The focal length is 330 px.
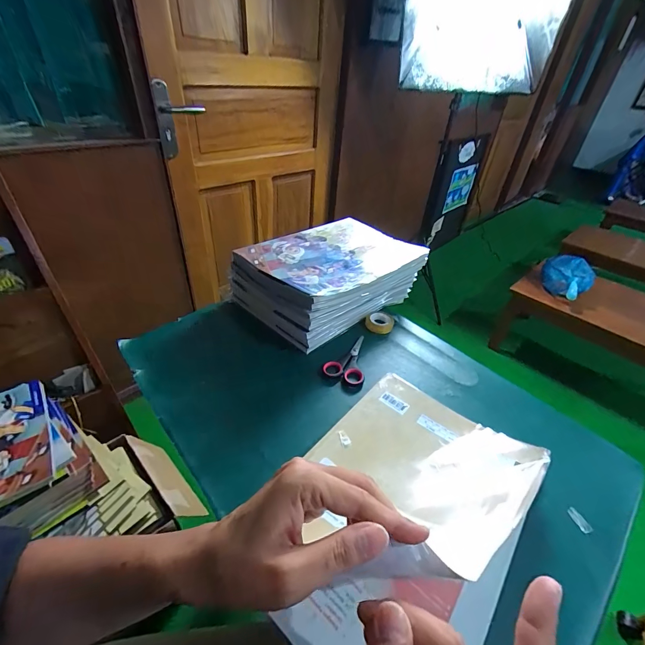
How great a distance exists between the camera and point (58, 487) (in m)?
0.525

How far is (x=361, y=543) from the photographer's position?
0.180m

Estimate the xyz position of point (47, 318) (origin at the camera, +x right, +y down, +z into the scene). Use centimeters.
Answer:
(-64.3, -0.9, 77.4)

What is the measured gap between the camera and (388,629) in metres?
0.162

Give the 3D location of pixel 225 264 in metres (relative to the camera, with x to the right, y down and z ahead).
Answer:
(-0.477, -0.284, 1.626)

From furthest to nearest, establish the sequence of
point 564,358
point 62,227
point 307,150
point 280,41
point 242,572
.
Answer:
1. point 564,358
2. point 307,150
3. point 62,227
4. point 280,41
5. point 242,572

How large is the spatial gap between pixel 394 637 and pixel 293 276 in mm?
429

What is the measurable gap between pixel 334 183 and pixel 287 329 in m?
1.268

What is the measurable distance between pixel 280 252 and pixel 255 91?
2.671 ft

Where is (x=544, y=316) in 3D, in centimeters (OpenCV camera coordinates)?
(101.7, -2.9, 152.1)

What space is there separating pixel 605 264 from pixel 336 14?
1738 mm

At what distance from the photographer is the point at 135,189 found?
1.040 m

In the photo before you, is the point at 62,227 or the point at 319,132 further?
the point at 319,132

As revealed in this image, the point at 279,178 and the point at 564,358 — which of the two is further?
the point at 564,358

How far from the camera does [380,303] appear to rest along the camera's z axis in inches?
23.84

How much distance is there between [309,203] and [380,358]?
121.9cm

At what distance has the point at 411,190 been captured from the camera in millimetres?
1739

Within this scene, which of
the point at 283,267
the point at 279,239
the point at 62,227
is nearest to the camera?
the point at 283,267

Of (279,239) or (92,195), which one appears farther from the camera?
(92,195)

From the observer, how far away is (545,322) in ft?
5.006

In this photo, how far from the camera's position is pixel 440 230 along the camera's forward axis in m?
2.393

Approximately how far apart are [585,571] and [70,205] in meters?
1.436

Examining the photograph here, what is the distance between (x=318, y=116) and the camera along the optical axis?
1.303 meters
